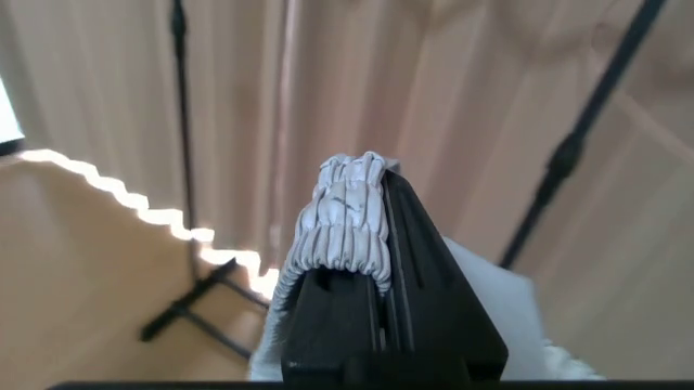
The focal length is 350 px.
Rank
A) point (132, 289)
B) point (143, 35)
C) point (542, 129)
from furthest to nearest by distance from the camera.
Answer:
point (132, 289), point (143, 35), point (542, 129)

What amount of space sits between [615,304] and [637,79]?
1.545 feet

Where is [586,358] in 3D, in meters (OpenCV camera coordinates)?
(0.573, 0.389, 0.843)

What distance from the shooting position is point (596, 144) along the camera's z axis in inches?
24.43

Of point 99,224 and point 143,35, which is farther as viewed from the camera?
point 99,224

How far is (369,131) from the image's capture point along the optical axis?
797 mm

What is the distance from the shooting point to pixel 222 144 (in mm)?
1007

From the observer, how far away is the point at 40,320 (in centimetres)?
99.3

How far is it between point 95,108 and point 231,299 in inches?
29.87

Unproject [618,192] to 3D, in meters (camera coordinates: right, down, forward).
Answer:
(0.495, -0.008, 0.641)

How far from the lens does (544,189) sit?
48.0 cm

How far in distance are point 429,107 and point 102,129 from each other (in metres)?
1.087

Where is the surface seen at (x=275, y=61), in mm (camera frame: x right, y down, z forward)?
(-153, -290, 753)

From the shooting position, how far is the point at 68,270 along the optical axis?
1141 millimetres

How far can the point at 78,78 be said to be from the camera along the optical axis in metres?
1.099

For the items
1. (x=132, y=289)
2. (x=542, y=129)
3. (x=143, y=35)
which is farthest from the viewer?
(x=132, y=289)

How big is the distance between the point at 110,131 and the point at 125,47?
320 millimetres

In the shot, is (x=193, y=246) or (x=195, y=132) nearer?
(x=195, y=132)

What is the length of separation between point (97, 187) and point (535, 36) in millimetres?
1546

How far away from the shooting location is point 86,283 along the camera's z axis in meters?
1.109

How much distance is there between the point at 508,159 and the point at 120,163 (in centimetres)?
123.3

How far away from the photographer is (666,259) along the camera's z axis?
661 mm
